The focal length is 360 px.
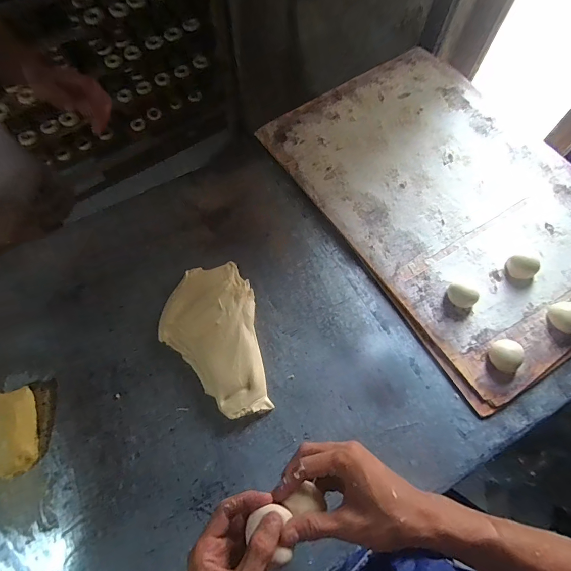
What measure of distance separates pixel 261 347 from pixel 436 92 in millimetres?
625

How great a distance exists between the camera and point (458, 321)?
52.5 cm

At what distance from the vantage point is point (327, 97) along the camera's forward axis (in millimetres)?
721

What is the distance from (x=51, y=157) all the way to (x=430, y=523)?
164.4cm

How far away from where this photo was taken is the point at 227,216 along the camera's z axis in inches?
24.06

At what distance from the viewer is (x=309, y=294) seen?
549mm

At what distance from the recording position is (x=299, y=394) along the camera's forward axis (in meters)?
0.494

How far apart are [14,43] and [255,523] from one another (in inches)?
62.29

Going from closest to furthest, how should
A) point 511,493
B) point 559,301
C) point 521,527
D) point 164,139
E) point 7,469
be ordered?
point 521,527 < point 7,469 < point 559,301 < point 511,493 < point 164,139

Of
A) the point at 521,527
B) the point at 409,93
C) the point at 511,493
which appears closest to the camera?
the point at 521,527

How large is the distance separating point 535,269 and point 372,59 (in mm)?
766

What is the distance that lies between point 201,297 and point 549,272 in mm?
539

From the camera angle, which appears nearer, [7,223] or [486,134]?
[486,134]

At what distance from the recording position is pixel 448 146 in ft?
2.160

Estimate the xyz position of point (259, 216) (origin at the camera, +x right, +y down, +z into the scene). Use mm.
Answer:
(-44, -120, 613)

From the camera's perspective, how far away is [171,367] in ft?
1.660

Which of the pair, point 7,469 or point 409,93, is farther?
point 409,93

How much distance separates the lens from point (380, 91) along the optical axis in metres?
0.721

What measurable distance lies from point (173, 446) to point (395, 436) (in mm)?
294

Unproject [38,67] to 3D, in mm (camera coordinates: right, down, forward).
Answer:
(-865, -760, 1243)

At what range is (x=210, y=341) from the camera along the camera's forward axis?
49.5 centimetres

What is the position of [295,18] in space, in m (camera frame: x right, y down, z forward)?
(0.032, -0.859, 1.145)

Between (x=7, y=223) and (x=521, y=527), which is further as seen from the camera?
(x=7, y=223)
